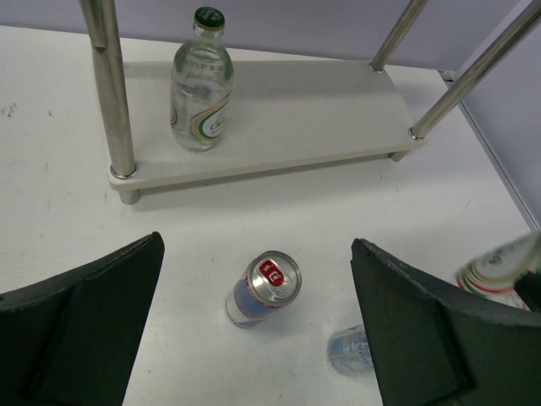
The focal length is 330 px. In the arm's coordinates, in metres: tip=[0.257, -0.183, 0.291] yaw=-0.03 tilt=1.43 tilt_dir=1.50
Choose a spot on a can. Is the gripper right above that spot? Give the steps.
Can: at (269, 283)
Where the gripper would land: (192, 340)
Offset right in the picture ≈ 0.050 m
Offset up in the picture ≈ 0.032 m
Picture right, in the arm's axes = (cos(yaw), sin(yaw)) = (cos(-0.03), sin(-0.03)) = (1.000, -0.030)
Picture up, in the arm's axes = (-sin(yaw), cos(yaw)) = (0.030, 1.000)
Move = offset right × picture right + offset up × picture up = 0.050 × (1.000, -0.030) + 0.032 × (0.030, 1.000) = (0.051, 0.030) m
New position = tip + move = (0.257, -0.183) + (0.051, 0.030) = (0.308, -0.153) m
Distance to move = √(0.051² + 0.030²) = 0.059 m
Lined up (within 0.02 m)? 0.059 ≥ 0.02, so no
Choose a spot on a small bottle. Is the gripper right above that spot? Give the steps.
Small bottle: at (201, 75)
Where the gripper would land: (192, 340)
Offset right in the picture ≈ -0.039 m (as if seen from straight overhead; perspective puts the point's pixel right of the landing spot)
Offset up in the picture ≈ 0.217 m
Picture right, in the arm's axes = (cos(yaw), sin(yaw)) = (cos(-0.03), sin(-0.03)) = (1.000, -0.030)
Picture up, in the arm's axes = (-sin(yaw), cos(yaw)) = (0.030, 1.000)
Move = offset right × picture right + offset up × picture up = -0.039 × (1.000, -0.030) + 0.217 × (0.030, 1.000) = (-0.032, 0.218) m
New position = tip + move = (0.257, -0.183) + (-0.032, 0.218) = (0.225, 0.035) m
Distance to move = √((-0.032)² + 0.218²) = 0.220 m
Lined up (within 0.02 m)? 0.220 ≥ 0.02, so no
